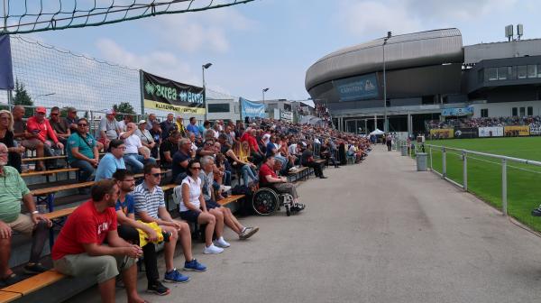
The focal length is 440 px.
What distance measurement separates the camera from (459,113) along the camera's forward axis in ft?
251

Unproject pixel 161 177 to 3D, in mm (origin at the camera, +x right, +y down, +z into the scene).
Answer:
(-2647, 626, 10812)

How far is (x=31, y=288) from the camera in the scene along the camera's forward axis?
4012mm

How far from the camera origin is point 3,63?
845cm

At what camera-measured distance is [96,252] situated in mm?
4312

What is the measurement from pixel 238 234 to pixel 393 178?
10666 mm

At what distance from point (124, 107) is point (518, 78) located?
241ft

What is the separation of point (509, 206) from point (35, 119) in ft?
33.9

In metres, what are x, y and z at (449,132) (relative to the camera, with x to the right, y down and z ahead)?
(24.95, -2.70, 61.88)

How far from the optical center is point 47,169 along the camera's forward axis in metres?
9.25

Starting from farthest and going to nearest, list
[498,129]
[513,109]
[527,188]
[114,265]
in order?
1. [513,109]
2. [498,129]
3. [527,188]
4. [114,265]

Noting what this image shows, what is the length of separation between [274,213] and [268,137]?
7040mm

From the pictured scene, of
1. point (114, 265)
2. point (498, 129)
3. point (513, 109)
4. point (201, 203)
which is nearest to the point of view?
point (114, 265)

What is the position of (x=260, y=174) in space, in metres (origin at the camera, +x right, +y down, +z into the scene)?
(-0.24, 0.54, 10.38)

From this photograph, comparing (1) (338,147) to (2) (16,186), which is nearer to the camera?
(2) (16,186)

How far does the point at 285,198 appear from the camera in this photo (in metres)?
10.3

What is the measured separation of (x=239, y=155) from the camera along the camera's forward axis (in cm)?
1328

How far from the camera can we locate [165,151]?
1054cm

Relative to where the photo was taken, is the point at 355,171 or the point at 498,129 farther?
the point at 498,129

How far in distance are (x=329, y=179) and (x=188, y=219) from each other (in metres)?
11.4

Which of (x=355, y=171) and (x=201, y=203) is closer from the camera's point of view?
(x=201, y=203)

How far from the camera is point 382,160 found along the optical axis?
93.0 ft

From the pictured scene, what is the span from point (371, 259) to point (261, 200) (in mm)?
4270
